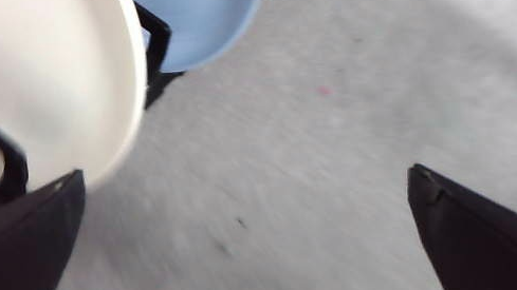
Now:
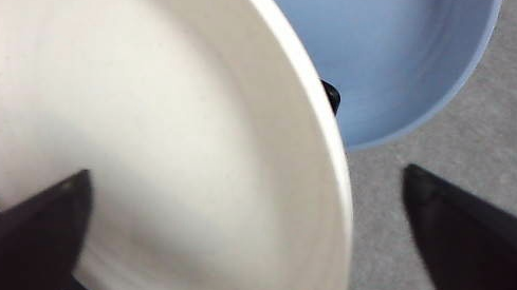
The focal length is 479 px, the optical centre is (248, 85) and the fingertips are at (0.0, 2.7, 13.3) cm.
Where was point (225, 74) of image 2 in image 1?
out of view
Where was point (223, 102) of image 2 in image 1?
[86, 12]
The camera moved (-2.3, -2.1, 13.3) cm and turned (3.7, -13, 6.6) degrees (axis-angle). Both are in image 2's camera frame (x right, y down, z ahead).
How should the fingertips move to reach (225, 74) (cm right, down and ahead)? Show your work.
Same point in image 1: out of view, so can't triangulate
Depth: about 14.8 cm
Right of the camera = (x - centre x) * depth / focal length = (225 - 248) * 14.8 / 479 = -0.7 cm
Down from the camera = (y - centre y) * depth / focal length = (74 - 85) * 14.8 / 479 = -0.3 cm
From the fingertips = (right, down, depth) - fingertips = (-0.7, -0.3, 14.8) - (0.0, 2.7, 13.3) = (-0.7, -3.0, 1.5) cm
Between the fingers? no
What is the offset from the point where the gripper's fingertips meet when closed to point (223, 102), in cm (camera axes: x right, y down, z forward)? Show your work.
Same point in image 1: (86, 12)
Lens distortion: small
Corrected for the turn = (86, 12) rotated by (-3.7, 13, -6.6) degrees = (196, 58)
Disparity in y = 58 - 102 = -44 px
Pixels from centre = 58 - 85 = -27 px
Depth = (focal length * move down - pixels from centre * move ahead) / disparity = (479 * (-2.1) - (-27) * 13.3) / (-44) = (-1005.9 - (-359.1)) / (-44) = -646.8 / (-44) = 14.7 cm
Right of the camera = (x - centre x) * depth / focal length = (223 - 248) * 14.7 / 479 = -0.8 cm
Down from the camera = (y - centre y) * depth / focal length = (102 - 85) * 14.7 / 479 = 0.5 cm
From the fingertips = (right, down, depth) - fingertips = (-0.8, 0.5, 14.7) - (0.0, 2.7, 13.3) = (-0.8, -2.2, 1.4) cm
Between the fingers? no
